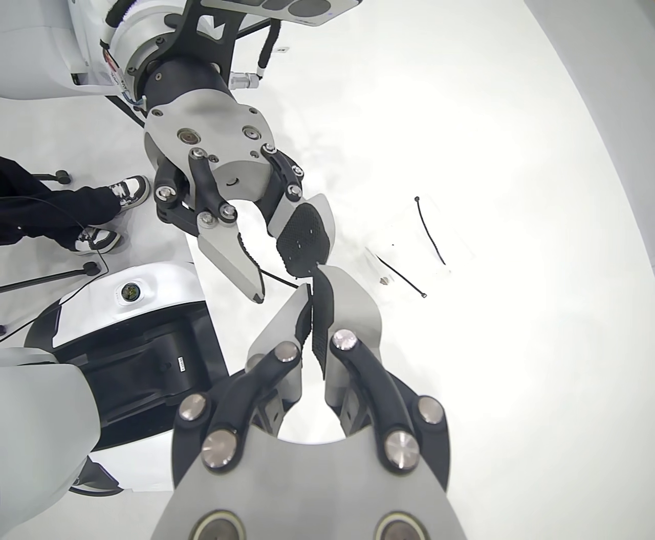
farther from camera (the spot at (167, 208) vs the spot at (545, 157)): the spot at (545, 157)
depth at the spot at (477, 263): 0.316m
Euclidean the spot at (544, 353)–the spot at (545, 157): 0.262m
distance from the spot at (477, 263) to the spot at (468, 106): 0.224m
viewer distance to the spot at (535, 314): 0.303m
